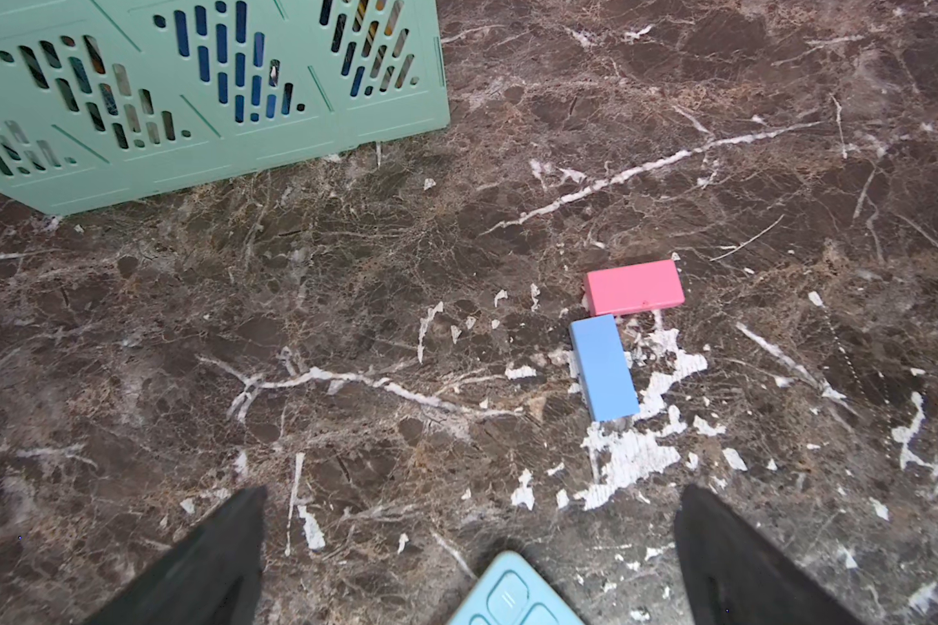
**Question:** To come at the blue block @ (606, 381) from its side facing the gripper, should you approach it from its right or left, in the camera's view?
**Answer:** Left.

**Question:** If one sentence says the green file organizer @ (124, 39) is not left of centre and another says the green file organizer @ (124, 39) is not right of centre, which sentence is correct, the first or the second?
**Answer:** The second.

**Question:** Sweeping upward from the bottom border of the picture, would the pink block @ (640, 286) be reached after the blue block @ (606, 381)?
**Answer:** Yes.

